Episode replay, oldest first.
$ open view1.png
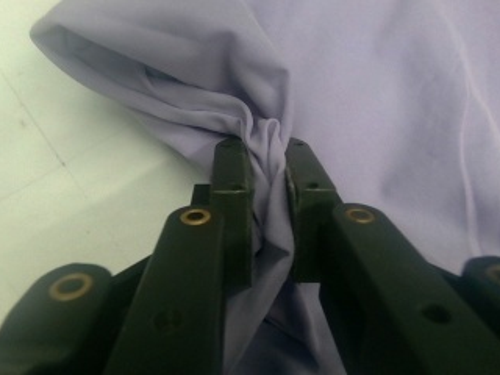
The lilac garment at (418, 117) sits 11.1 centimetres from the camera.
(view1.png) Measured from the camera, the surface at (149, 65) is 9.2 centimetres away.
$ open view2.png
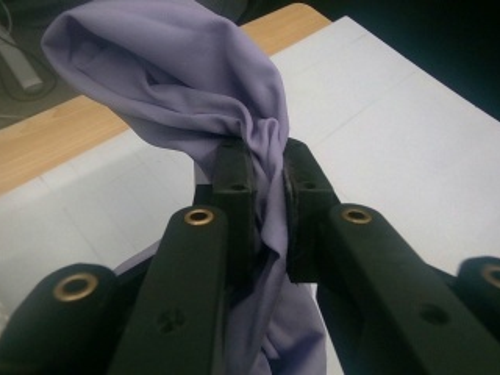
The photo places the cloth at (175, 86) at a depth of 11.8 centimetres.
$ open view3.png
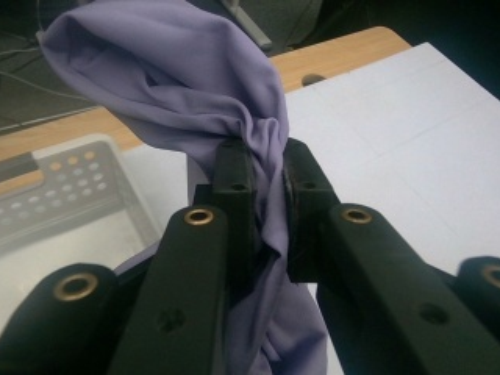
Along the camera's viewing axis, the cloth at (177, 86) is 12.1 centimetres out.
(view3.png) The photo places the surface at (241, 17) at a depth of 172.1 centimetres.
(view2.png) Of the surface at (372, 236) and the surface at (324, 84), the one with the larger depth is the surface at (324, 84).
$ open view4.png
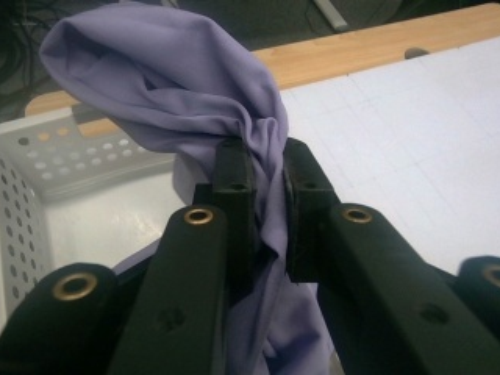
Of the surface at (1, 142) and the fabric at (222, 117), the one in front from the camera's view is the fabric at (222, 117).
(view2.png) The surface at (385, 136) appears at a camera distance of 44.5 centimetres.
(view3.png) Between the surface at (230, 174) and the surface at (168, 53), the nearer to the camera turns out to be the surface at (230, 174).
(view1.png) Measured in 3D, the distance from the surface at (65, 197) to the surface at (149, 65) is 4.6 centimetres.
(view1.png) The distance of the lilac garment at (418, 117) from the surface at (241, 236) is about 7.2 centimetres.
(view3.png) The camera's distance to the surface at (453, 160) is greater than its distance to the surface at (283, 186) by 38.0 centimetres.
